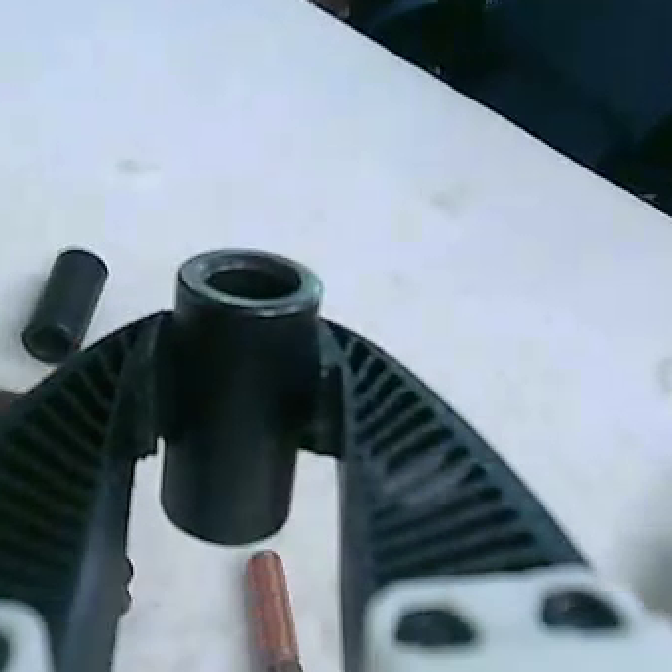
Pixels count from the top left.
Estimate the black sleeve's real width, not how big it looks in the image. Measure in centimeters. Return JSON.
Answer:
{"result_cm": 2.2}
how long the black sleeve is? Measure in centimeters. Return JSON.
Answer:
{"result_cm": 4.2}
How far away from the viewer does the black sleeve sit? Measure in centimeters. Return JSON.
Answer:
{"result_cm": 12.0}
